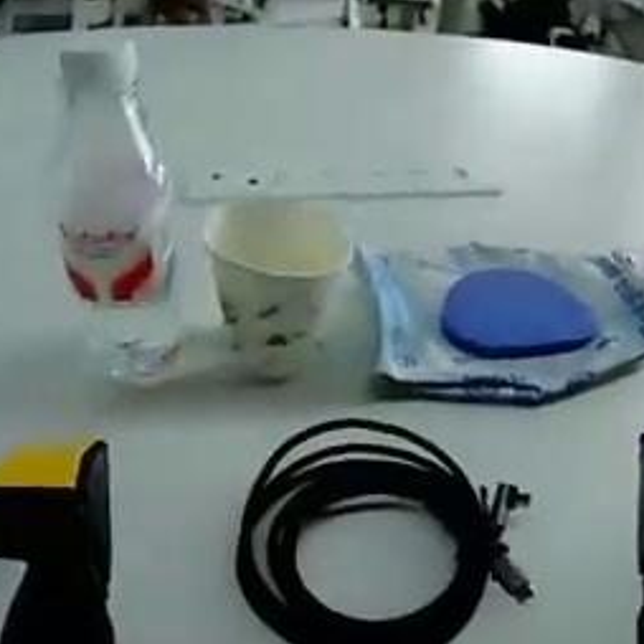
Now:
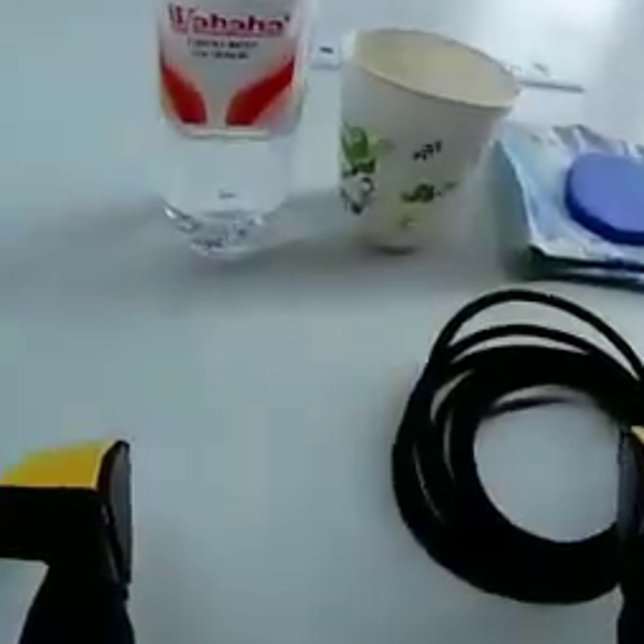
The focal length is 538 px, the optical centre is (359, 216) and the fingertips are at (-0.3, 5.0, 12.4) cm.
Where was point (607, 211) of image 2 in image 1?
[478, 330]
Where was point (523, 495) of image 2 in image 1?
[344, 583]
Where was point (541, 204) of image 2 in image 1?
[409, 329]
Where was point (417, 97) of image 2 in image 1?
[254, 274]
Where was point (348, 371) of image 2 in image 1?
[219, 478]
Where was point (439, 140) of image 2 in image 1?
[278, 304]
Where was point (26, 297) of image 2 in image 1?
out of view
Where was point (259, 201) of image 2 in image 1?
[163, 341]
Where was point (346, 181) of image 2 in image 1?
[225, 326]
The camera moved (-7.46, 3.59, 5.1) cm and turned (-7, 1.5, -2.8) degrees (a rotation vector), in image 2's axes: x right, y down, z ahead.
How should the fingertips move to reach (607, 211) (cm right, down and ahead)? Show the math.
In image 1: (478, 330)
Lens distortion: too large to triangulate
Estimated depth ≈ 27.4 cm
Right of the camera ≈ 13.6 cm
Down from the camera ≈ -0.3 cm
Offset = (right, down, depth) − fingertips = (13.6, -0.3, 27.4) − (-0.3, 5.0, 12.4) = (13.9, -5.3, 15.0) cm
Would closing now pinch that exact spot? no
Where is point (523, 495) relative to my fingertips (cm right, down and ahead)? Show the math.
In image 1: (344, 583)
Lens distortion: too large to triangulate
Estimated depth ≈ 15.6 cm
Right of the camera ≈ 5.5 cm
Down from the camera ≈ 9.3 cm
Offset = (right, down, depth) − fingertips = (5.5, 9.3, 15.6) − (-0.3, 5.0, 12.4) = (5.8, 4.3, 3.2) cm
Would closing now pinch that exact spot? no
